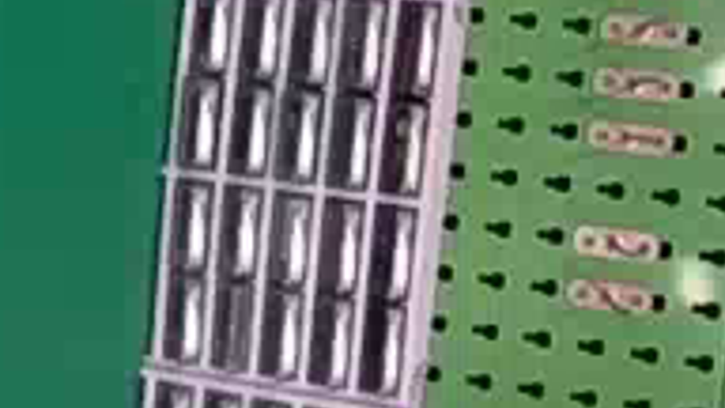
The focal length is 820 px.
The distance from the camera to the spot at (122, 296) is 648 millimetres.
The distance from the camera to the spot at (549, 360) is 777 millimetres.
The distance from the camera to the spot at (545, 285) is 790 millimetres.
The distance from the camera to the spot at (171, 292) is 683 millimetres.
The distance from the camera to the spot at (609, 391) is 768 millimetres.
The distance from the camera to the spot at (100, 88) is 574 millimetres.
